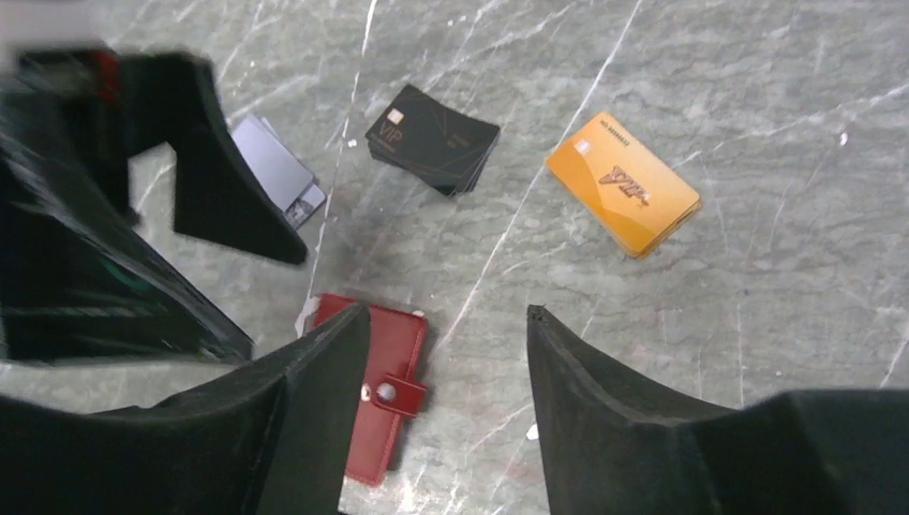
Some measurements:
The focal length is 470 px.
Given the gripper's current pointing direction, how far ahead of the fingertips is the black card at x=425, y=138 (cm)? 20 cm
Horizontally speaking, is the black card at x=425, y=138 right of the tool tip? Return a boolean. False
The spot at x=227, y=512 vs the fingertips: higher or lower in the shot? Lower
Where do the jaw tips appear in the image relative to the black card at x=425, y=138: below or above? Below
